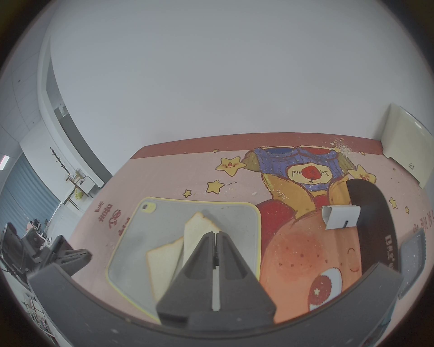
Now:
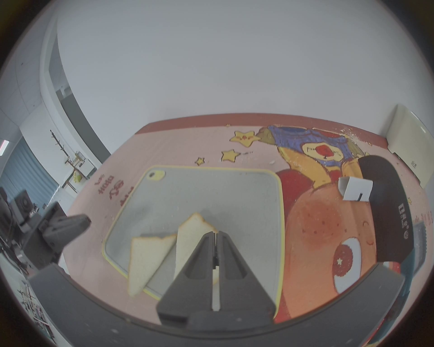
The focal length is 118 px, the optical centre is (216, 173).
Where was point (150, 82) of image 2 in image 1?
[141, 108]
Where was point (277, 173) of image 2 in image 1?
[257, 205]
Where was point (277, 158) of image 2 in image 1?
[260, 187]
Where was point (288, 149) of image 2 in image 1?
[272, 176]
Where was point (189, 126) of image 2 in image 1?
[179, 152]
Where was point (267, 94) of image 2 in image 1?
[252, 115]
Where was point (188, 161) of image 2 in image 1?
[177, 193]
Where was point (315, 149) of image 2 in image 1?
[301, 172]
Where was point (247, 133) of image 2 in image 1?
[233, 159]
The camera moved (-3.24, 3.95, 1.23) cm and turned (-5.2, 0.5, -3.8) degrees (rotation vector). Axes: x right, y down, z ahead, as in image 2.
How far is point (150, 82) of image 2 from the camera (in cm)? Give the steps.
In image 1: (141, 108)
Lens distortion: too large to triangulate
Depth by eye ≈ 35.9 cm
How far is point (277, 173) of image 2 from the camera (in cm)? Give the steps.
In image 1: (257, 205)
Lens distortion: small
Without the rotation = (257, 205) rotated by (5.2, -0.5, 3.8) degrees = (253, 196)
Parallax in x = 253 - 277 = -24 px
Pixels from centre = 253 - 216 = 37 px
Depth = (focal length * move right - pixels from centre * move ahead) / parallax = (118 * (-3.24) - 37 * 1.23) / (-24) = (-382.32 - 45.51) / (-24) = -427.83 / (-24) = 17.8 cm
